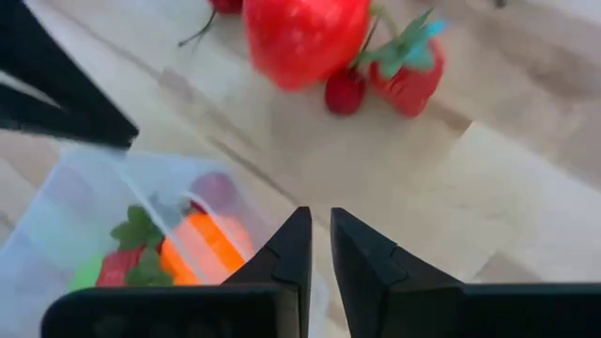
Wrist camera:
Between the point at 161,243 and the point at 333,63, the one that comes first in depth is the point at 333,63.
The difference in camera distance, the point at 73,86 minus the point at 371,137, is -5.1 cm.
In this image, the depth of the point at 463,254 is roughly 14.9 cm.
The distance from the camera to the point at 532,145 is 13.6 cm.
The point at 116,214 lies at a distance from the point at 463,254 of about 22.0 cm.
